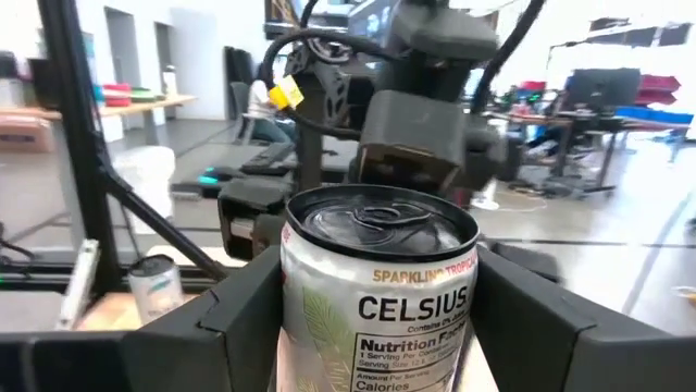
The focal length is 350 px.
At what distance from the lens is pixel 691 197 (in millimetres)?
4157

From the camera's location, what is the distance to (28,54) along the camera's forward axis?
190.3 cm

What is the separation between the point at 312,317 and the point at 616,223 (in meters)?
4.228

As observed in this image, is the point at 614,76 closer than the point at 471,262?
No

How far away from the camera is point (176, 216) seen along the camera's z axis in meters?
2.936

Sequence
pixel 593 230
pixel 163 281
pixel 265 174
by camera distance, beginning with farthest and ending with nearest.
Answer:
pixel 593 230 > pixel 265 174 > pixel 163 281

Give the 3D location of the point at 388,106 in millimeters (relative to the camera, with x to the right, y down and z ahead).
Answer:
(21, -44, 170)

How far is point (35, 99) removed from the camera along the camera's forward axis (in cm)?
187.1

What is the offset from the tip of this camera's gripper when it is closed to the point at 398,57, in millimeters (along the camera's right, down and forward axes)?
(21, -102, 99)

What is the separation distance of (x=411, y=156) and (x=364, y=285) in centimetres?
9.7

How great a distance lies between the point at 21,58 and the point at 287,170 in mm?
1792

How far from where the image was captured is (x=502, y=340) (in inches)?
3.22

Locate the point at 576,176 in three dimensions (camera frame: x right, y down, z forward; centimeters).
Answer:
(284.2, -26.2, 430.4)

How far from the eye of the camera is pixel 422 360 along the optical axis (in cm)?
8.2

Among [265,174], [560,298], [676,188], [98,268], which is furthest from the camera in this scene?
[676,188]

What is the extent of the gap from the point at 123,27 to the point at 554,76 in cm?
591.0

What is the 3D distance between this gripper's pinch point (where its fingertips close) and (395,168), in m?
0.072

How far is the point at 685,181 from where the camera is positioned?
4756mm

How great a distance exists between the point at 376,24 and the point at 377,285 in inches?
43.65

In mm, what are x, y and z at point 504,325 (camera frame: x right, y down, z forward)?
(37, 29, 82)

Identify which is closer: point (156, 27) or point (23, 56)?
point (23, 56)

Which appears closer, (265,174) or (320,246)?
(320,246)

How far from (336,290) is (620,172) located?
5.938m

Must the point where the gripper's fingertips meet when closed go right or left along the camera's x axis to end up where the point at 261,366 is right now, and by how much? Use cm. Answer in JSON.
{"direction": "left", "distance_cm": 2.9}

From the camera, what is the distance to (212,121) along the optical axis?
5712mm

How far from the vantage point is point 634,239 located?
3.082 m

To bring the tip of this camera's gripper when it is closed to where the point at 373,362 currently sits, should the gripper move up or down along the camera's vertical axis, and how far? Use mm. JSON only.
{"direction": "down", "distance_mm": 19}
